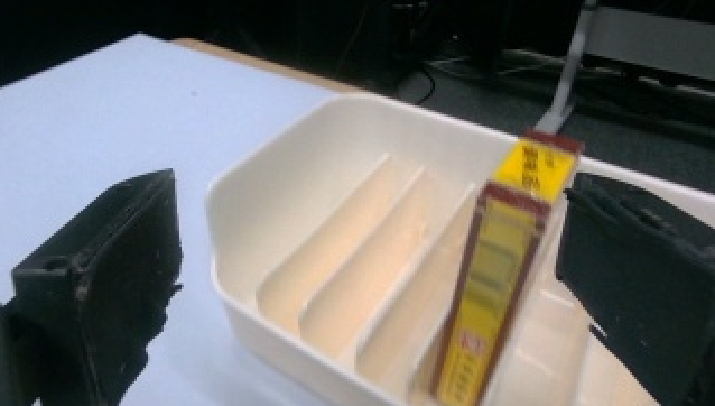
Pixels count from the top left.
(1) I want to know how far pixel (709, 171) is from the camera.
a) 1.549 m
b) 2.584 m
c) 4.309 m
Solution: a
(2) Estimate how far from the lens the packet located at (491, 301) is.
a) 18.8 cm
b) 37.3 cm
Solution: a
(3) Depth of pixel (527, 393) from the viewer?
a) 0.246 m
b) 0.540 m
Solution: a
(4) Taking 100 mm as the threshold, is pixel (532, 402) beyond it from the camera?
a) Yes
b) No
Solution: a
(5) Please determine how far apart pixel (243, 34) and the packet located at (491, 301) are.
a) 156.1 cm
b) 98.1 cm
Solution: a
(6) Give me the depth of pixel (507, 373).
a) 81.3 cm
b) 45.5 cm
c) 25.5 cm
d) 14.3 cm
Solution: c
